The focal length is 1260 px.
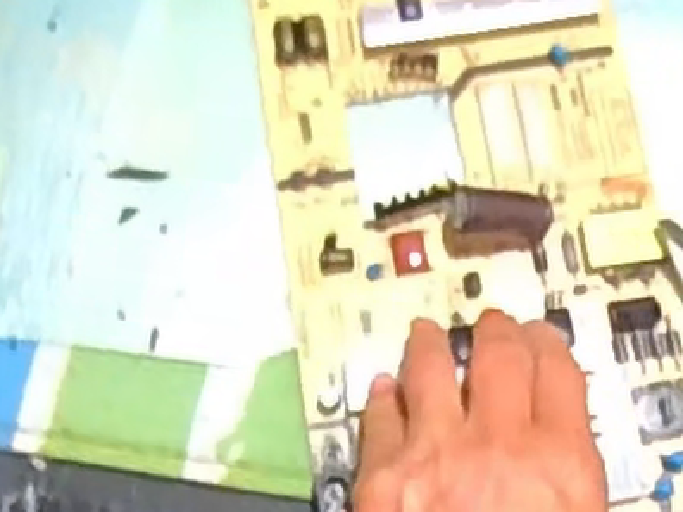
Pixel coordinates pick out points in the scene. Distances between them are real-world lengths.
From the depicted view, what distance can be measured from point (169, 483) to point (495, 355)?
134 mm

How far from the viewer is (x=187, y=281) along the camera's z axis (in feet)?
1.578

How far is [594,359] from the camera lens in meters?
0.460

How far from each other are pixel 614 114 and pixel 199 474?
8.21 inches

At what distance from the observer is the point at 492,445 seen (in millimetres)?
377

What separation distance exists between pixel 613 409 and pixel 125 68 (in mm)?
234

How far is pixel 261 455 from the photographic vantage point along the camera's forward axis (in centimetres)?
46.3

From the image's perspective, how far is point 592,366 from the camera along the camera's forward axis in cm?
45.9

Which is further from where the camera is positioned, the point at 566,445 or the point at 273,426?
the point at 273,426

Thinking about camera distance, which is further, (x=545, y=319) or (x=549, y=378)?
(x=545, y=319)

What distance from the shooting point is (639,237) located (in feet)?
1.533

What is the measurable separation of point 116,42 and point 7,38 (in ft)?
0.142

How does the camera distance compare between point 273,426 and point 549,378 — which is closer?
point 549,378

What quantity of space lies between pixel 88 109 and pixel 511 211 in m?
0.176

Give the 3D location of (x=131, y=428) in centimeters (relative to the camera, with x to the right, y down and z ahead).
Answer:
(-7.5, 6.2, 47.0)

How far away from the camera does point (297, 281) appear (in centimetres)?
47.5

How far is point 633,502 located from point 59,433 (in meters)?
0.209

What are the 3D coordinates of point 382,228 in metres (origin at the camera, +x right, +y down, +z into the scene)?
(0.016, -0.011, 0.477)

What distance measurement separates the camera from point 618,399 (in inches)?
17.91

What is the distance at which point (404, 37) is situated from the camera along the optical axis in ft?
1.624

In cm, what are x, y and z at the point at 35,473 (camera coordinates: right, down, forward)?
(-11.0, 7.9, 47.5)
